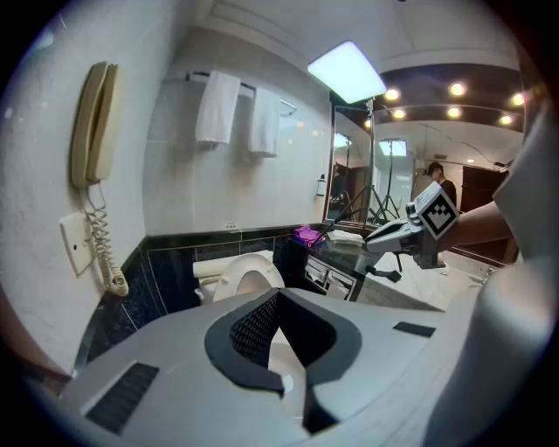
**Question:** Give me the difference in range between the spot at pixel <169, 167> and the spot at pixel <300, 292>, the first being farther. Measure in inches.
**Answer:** 13.6

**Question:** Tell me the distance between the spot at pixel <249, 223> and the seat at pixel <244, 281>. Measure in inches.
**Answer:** 12.3

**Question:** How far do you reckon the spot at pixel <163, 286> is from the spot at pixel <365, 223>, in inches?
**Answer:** 56.7

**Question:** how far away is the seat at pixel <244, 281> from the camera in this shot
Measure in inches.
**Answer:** 21.4

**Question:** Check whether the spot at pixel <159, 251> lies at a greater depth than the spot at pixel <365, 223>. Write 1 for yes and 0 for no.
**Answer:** 0

